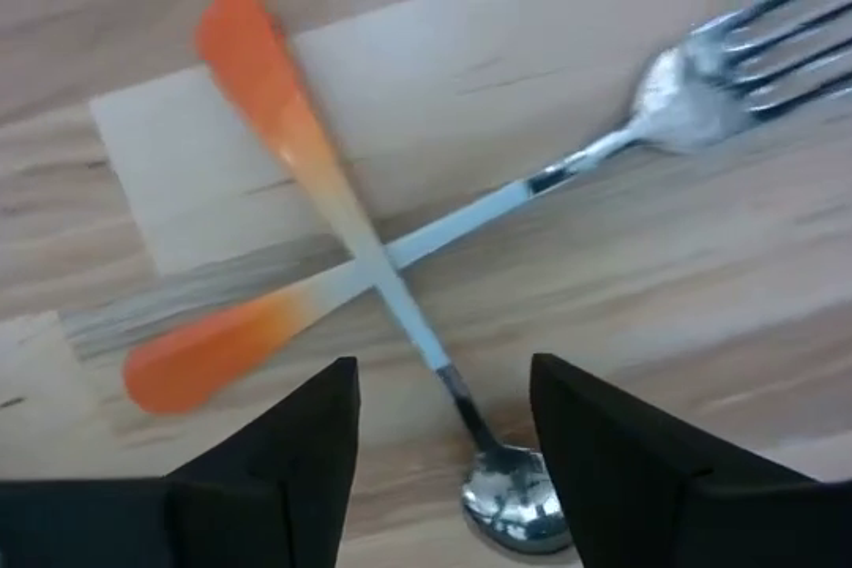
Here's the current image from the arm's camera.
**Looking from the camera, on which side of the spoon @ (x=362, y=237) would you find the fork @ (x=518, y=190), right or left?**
right

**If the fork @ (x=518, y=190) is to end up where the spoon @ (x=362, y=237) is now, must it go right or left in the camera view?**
left

